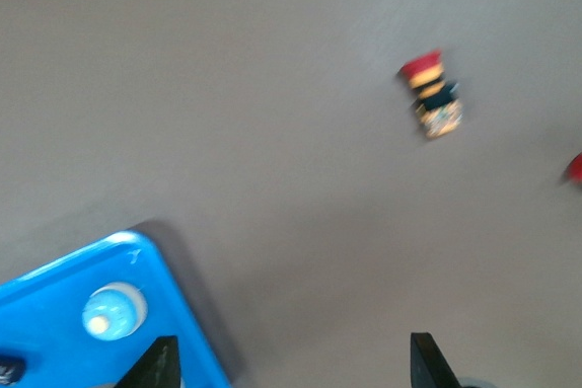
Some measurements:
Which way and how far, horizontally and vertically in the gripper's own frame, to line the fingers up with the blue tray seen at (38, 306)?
Move the gripper 32.2 centimeters to the left and 10.2 centimeters down.
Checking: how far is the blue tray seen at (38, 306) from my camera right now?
It's roughly 46.1 centimeters from the lens.
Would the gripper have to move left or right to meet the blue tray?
Left, as far as I can tell.
